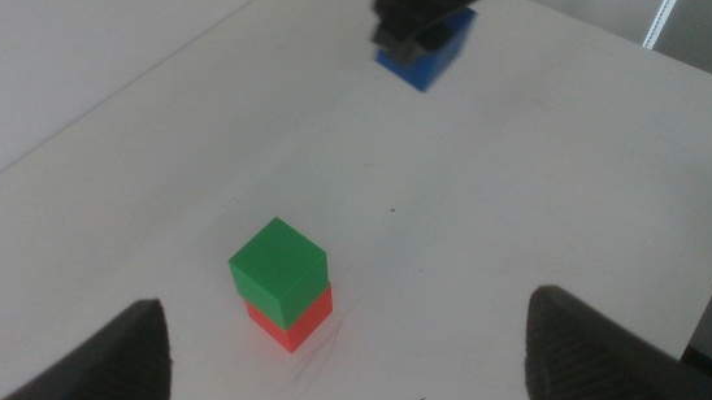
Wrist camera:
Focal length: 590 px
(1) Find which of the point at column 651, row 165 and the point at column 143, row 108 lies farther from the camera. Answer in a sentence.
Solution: Between the point at column 651, row 165 and the point at column 143, row 108, the greater distance from the camera belongs to the point at column 143, row 108.
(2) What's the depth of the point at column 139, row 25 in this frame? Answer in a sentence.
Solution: The camera is separated from the point at column 139, row 25 by 627 millimeters.
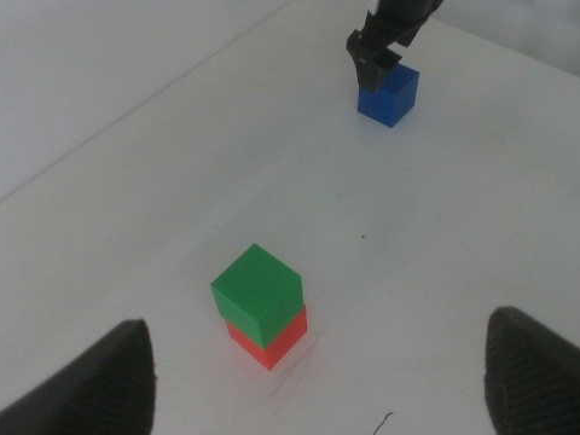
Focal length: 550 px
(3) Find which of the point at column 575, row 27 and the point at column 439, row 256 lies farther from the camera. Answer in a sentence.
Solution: Between the point at column 575, row 27 and the point at column 439, row 256, the greater distance from the camera belongs to the point at column 575, row 27.
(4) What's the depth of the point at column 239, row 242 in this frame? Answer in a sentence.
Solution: The camera is separated from the point at column 239, row 242 by 587 millimeters.
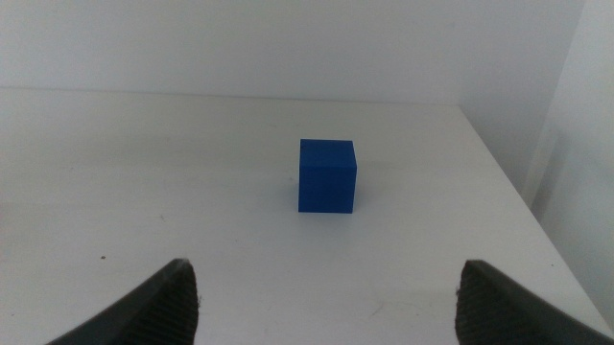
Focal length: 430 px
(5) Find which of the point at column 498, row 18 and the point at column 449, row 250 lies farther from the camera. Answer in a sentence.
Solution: Between the point at column 498, row 18 and the point at column 449, row 250, the greater distance from the camera belongs to the point at column 498, row 18.
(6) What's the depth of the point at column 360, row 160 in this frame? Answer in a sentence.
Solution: The camera is separated from the point at column 360, row 160 by 490 millimeters.
